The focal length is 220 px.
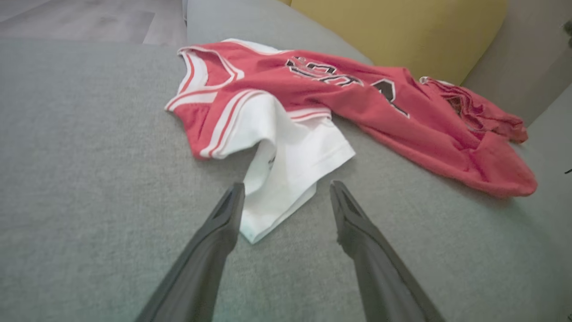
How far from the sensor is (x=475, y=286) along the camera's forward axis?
14.9cm

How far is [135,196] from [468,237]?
24.7 cm

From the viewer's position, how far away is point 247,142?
13.4 cm

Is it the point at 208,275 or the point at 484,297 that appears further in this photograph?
the point at 484,297

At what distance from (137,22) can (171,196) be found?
1949 mm

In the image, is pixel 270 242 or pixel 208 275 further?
pixel 270 242

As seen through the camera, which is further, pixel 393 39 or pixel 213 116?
pixel 393 39

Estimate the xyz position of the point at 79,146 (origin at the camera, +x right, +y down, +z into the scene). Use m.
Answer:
(-0.134, -0.016, 0.137)

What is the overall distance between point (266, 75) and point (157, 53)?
168 millimetres

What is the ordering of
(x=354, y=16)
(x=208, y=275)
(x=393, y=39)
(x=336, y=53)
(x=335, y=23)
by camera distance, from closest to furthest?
1. (x=208, y=275)
2. (x=336, y=53)
3. (x=393, y=39)
4. (x=354, y=16)
5. (x=335, y=23)

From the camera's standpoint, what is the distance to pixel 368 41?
793 millimetres

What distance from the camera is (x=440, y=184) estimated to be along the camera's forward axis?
210 mm

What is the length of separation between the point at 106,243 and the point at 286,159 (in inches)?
4.67

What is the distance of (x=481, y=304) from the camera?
141 millimetres

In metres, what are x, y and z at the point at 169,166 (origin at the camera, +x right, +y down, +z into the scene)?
(-0.077, -0.003, 0.144)

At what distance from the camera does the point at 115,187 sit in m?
0.125

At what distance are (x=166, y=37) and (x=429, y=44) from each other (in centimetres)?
147.9

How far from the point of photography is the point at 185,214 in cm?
12.5

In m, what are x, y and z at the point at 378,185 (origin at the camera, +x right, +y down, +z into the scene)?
(0.078, 0.013, 0.184)

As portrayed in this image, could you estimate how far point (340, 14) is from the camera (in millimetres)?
938

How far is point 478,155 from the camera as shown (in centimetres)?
22.7

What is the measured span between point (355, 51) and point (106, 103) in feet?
2.515

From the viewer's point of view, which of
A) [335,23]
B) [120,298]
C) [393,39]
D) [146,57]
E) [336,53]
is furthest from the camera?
[335,23]
